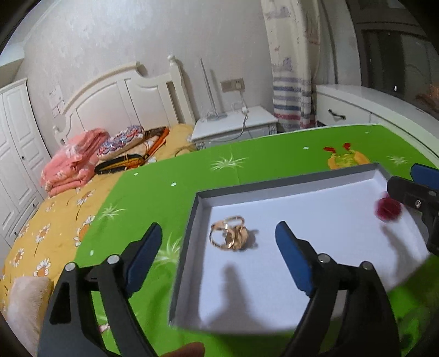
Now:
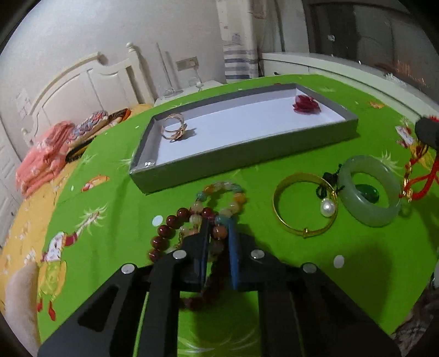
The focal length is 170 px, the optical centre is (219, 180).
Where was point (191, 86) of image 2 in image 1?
[236, 111]
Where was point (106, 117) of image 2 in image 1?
[142, 135]
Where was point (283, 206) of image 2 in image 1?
out of view
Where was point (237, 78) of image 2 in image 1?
[286, 110]
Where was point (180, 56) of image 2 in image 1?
[226, 76]
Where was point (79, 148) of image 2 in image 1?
[110, 163]
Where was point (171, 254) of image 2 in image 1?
on the gripper
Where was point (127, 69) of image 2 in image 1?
[167, 84]
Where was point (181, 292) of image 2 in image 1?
out of view
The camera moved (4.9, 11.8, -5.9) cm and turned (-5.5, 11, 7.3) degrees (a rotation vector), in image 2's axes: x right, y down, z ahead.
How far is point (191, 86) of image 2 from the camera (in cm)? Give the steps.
Same point in image 1: (236, 111)
Lens distortion: too large to triangulate
Depth ≈ 120.3 cm
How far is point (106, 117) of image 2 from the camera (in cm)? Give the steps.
Same point in image 1: (142, 135)
Lens distortion: too large to triangulate
Depth ≈ 87.3 cm
